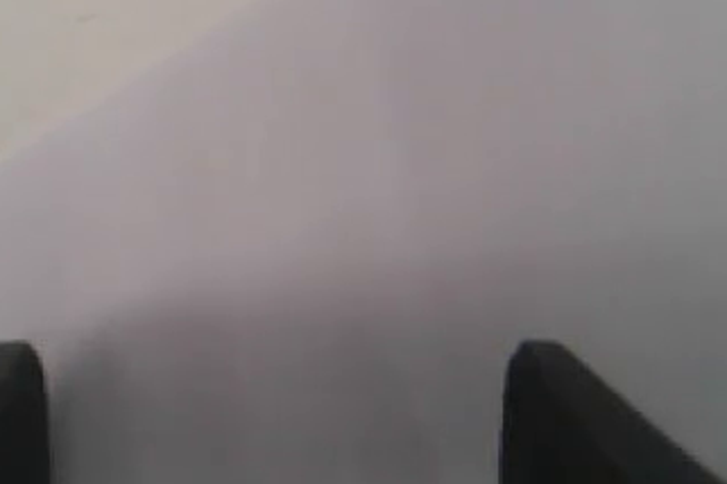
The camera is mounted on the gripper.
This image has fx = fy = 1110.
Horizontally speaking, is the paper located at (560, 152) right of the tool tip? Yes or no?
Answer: Yes
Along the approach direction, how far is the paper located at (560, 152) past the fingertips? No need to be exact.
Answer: About 1 in
